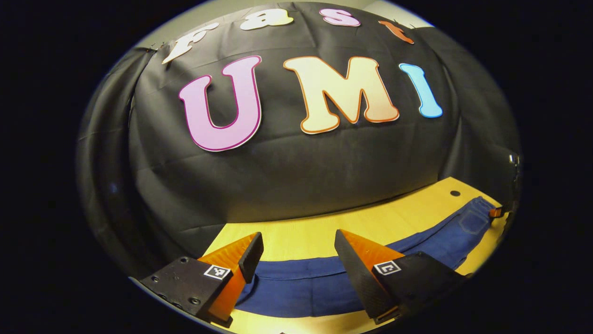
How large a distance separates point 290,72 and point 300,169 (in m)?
0.330

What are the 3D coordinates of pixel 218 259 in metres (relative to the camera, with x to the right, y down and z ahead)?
(-0.056, 0.074, 0.077)

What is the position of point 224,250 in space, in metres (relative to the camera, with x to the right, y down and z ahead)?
(-0.057, 0.074, 0.092)

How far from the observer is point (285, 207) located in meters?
0.500

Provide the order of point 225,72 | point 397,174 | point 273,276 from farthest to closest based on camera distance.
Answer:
point 397,174 → point 225,72 → point 273,276

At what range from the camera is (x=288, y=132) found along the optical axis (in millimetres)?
408

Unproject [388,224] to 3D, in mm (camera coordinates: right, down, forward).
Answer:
(288, 202, 375)

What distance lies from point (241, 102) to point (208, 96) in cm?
12.6

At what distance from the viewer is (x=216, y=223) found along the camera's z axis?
549mm

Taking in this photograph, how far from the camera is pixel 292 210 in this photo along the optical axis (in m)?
0.507

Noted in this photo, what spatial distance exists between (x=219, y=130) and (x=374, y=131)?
18.78 inches

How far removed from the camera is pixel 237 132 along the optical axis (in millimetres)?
400

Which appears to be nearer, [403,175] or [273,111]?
[273,111]

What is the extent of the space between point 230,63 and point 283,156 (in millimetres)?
387

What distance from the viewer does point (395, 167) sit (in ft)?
1.497

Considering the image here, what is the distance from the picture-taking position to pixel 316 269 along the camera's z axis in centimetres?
27.3

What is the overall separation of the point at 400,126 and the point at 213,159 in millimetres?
638

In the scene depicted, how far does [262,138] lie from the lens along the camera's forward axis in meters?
0.409

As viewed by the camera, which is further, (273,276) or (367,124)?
(367,124)

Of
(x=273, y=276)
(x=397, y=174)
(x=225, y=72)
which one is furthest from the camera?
(x=397, y=174)

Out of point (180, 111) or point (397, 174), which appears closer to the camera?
point (180, 111)

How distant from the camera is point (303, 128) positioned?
40.6 cm

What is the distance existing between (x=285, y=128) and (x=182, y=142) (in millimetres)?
367
